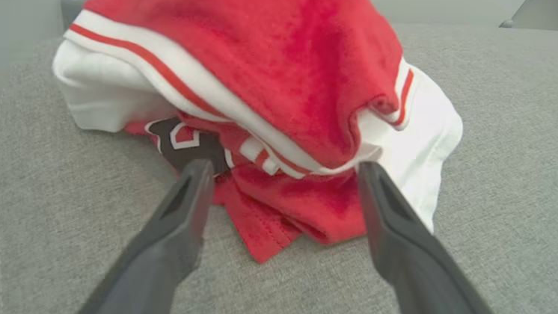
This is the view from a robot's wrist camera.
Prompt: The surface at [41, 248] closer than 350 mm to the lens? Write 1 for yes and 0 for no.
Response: 1

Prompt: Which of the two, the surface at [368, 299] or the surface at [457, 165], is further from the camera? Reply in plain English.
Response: Seen from the camera, of the surface at [368, 299] and the surface at [457, 165] the further one is the surface at [457, 165].

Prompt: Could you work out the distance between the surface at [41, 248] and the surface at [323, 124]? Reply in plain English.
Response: The surface at [323, 124] lies at a distance from the surface at [41, 248] of about 133 mm.

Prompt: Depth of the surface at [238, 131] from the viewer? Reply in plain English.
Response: The range from the camera to the surface at [238, 131] is 143 mm.

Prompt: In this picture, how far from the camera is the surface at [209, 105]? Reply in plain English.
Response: The surface at [209, 105] appears at a camera distance of 126 mm.

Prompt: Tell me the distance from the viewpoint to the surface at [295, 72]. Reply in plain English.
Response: Looking through the camera, the surface at [295, 72] is about 124 mm away.

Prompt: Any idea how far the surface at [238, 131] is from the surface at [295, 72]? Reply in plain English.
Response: A string stretched from the surface at [238, 131] to the surface at [295, 72] would measure 34 mm.

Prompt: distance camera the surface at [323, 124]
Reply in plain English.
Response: The range from the camera to the surface at [323, 124] is 124 mm.

